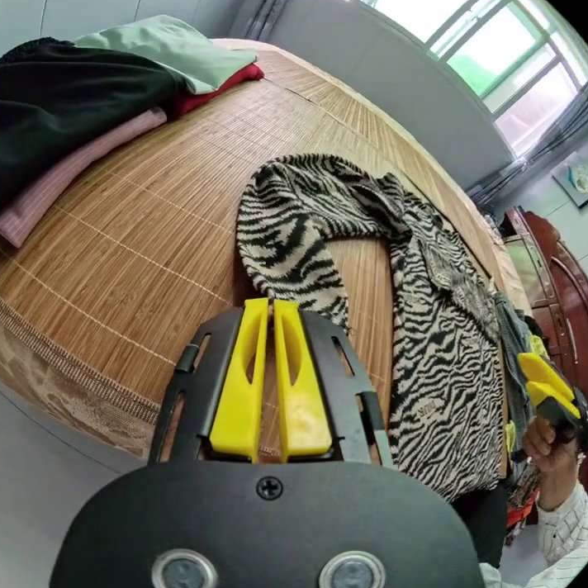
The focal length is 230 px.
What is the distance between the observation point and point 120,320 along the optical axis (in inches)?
6.42

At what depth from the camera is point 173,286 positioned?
20.0 cm

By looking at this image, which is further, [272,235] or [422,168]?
[422,168]

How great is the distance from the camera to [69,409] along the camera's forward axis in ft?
0.432

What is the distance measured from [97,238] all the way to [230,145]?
0.264 meters

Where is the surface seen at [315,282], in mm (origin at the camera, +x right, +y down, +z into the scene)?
(26, -14, 285)

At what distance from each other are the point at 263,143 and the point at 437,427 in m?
0.591

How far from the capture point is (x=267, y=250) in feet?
0.892

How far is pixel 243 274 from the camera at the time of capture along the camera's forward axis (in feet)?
0.803

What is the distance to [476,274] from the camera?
0.762 meters

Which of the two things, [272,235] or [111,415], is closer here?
[111,415]

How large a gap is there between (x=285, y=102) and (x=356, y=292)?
0.587 meters

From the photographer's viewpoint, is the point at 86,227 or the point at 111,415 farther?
the point at 86,227

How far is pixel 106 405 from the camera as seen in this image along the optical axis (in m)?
0.138

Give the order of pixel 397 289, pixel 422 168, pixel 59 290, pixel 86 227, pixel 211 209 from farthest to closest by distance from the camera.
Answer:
pixel 422 168, pixel 397 289, pixel 211 209, pixel 86 227, pixel 59 290

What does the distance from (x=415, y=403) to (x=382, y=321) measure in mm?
138

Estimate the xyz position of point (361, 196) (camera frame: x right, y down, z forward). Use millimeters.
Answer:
(140, -200, 449)

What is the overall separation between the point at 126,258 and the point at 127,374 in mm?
109

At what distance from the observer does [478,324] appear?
58.1 centimetres

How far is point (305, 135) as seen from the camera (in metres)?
0.476

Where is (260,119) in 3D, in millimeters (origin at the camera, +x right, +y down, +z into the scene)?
(-63, -381, 426)

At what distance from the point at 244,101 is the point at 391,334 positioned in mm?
583

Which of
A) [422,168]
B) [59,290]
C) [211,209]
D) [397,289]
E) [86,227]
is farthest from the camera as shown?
[422,168]
